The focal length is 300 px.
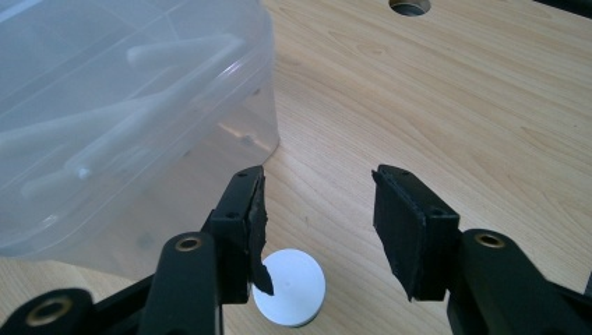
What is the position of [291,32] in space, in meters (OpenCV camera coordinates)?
(-0.005, -0.157, 0.352)

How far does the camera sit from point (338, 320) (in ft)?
0.666

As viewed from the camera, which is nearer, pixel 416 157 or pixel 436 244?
pixel 436 244

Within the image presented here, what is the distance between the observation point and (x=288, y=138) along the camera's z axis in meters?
0.278

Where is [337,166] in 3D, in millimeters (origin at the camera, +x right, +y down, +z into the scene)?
(36, -1, 261)

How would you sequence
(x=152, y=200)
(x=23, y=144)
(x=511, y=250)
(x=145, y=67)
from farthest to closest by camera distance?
1. (x=152, y=200)
2. (x=145, y=67)
3. (x=23, y=144)
4. (x=511, y=250)

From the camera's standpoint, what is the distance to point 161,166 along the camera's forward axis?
157 mm

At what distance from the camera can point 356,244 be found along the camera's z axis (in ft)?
0.744

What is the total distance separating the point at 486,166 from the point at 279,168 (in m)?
0.174

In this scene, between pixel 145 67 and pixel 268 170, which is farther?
pixel 268 170

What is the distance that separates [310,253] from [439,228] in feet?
0.542

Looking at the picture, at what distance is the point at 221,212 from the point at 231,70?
0.116 meters

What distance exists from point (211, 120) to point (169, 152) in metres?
0.029

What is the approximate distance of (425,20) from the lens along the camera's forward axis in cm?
35.1

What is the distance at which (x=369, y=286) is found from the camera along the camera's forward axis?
0.212 m

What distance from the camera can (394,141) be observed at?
0.887ft

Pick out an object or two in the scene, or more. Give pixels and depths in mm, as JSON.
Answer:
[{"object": "white cap", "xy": [289, 286], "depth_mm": 165}]

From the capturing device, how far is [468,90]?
0.296 metres
